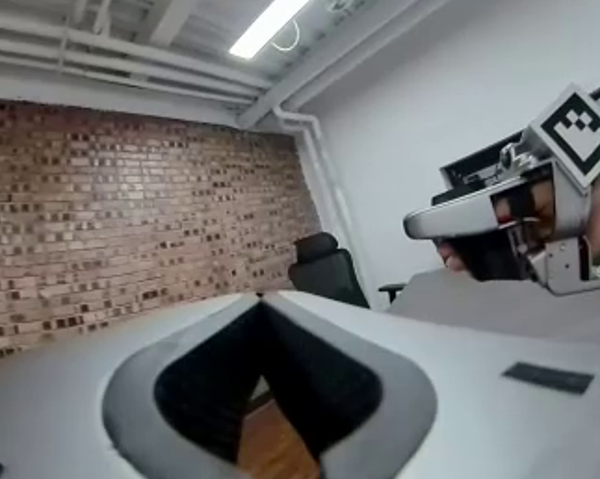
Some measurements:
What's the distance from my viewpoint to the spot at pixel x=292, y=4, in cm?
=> Maybe 114.6 centimetres.
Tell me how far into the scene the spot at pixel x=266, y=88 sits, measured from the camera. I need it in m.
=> It's roughly 2.161 metres from the lens.
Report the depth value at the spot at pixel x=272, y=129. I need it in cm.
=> Roughly 266.6 centimetres from the viewpoint.
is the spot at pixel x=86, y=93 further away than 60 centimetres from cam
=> yes
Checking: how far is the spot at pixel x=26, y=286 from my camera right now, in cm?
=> I'd estimate 107.0 centimetres.
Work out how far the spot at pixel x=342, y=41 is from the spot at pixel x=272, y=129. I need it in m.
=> It's about 1.157 metres.
